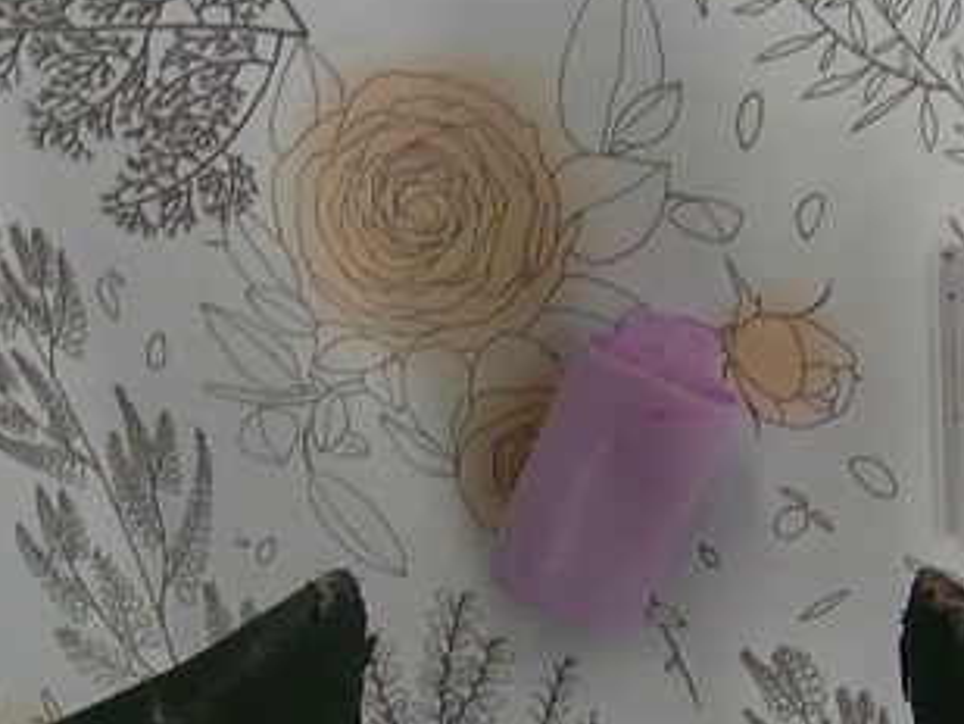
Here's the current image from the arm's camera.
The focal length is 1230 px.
Width-wise, the purple cap at (644, 425) comes in at 24 mm.
In real life, the purple cap at (644, 425) is about 46 mm long.
